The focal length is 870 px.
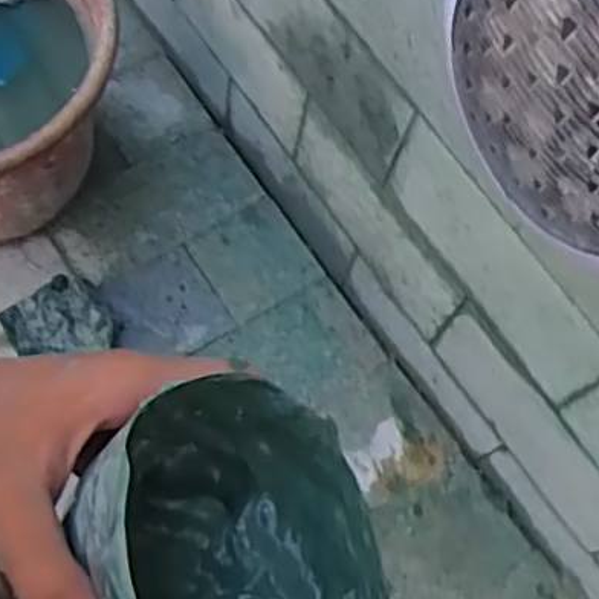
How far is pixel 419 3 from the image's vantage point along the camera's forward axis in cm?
50.7

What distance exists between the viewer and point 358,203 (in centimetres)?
70.2

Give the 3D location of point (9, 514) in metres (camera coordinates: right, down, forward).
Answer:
(-0.085, 0.063, 0.249)

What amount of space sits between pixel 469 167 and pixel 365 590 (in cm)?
34.6

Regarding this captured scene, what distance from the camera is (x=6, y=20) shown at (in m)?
0.749

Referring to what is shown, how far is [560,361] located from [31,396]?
0.395 m

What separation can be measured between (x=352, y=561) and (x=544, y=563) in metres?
0.547

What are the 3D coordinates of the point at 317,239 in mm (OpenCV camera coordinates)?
(16, -57, 833)

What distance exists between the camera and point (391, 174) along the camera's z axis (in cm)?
63.1

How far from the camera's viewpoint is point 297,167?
0.777 metres

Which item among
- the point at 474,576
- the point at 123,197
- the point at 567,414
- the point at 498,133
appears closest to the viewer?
the point at 498,133

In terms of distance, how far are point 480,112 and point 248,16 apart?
0.346 meters

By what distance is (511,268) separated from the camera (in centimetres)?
56.5

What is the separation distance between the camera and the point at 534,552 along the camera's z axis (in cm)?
75.3

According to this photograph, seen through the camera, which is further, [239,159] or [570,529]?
[239,159]

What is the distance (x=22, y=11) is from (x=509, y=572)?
63.5 cm

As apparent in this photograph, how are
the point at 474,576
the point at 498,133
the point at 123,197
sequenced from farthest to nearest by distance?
the point at 123,197 → the point at 474,576 → the point at 498,133

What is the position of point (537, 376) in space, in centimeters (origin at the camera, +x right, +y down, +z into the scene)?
(16.1, 5.3, 60.3)

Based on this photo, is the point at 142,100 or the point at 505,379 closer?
the point at 505,379

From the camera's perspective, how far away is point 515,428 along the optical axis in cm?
67.5

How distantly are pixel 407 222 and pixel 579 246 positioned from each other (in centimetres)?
24.6

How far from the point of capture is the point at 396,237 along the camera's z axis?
2.212 ft

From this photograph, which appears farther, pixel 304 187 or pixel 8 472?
pixel 304 187
